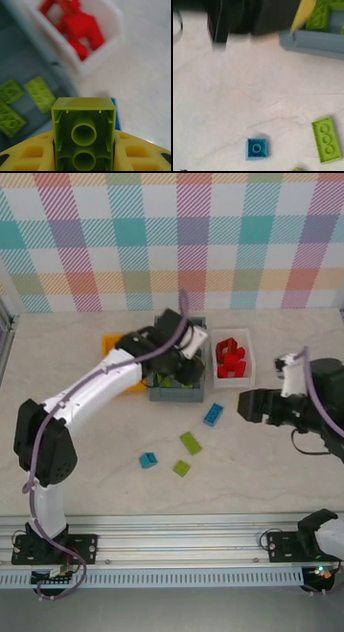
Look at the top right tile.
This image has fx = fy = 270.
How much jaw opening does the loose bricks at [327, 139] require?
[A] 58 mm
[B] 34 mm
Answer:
[B] 34 mm
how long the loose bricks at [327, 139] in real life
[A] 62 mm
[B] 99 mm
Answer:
[A] 62 mm
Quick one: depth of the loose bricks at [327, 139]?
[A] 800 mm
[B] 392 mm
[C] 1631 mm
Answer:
[B] 392 mm
